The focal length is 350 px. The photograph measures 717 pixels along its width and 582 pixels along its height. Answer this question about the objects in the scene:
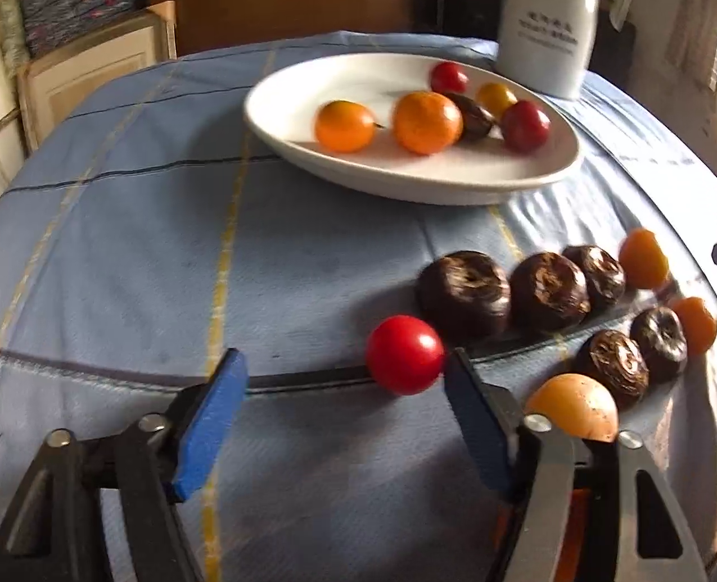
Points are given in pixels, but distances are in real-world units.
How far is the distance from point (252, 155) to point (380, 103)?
5.17 inches

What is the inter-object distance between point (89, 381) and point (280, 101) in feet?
0.785

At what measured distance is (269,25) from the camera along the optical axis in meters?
0.823

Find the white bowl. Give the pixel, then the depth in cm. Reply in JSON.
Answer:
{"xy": [461, 184], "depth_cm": 15.0}

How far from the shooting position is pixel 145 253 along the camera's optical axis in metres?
0.171

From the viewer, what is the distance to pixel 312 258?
0.567ft

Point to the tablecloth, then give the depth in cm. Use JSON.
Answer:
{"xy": [292, 257], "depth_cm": 17.2}

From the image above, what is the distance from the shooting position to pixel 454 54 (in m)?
0.428

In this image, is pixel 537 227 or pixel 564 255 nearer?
pixel 564 255

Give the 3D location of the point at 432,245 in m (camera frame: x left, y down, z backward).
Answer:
(-0.039, -0.024, -0.180)

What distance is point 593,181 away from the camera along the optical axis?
23.5 cm

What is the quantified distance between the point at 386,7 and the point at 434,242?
1.108 meters

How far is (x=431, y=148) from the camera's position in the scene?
0.205m

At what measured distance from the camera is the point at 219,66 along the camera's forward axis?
37.9cm

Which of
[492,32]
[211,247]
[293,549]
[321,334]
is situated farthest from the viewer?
[492,32]

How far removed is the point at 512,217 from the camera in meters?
0.197

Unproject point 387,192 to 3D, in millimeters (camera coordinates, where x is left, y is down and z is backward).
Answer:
(-15, -50, -169)

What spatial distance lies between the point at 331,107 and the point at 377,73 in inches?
6.29

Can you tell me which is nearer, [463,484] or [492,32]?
[463,484]
